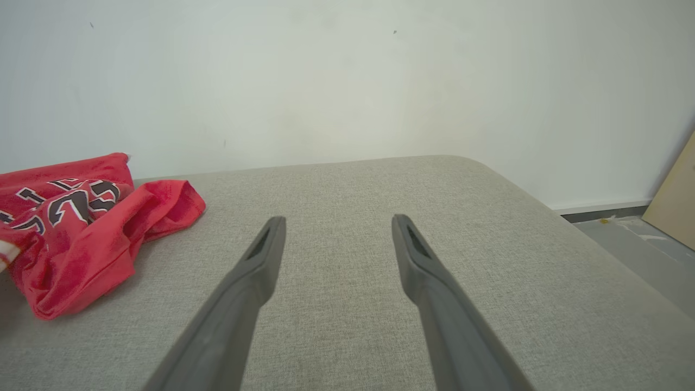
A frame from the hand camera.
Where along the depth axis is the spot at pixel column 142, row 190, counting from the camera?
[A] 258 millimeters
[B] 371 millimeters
[A] 258 millimeters
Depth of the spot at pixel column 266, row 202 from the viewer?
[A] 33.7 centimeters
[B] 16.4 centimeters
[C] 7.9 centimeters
[A] 33.7 centimeters
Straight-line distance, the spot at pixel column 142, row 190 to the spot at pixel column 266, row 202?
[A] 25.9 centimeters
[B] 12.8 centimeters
[B] 12.8 centimeters
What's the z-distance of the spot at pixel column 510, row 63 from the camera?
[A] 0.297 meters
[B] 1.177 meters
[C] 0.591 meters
[C] 0.591 meters
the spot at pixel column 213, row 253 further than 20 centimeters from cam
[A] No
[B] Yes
[B] Yes
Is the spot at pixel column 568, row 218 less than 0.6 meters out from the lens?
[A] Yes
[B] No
[B] No
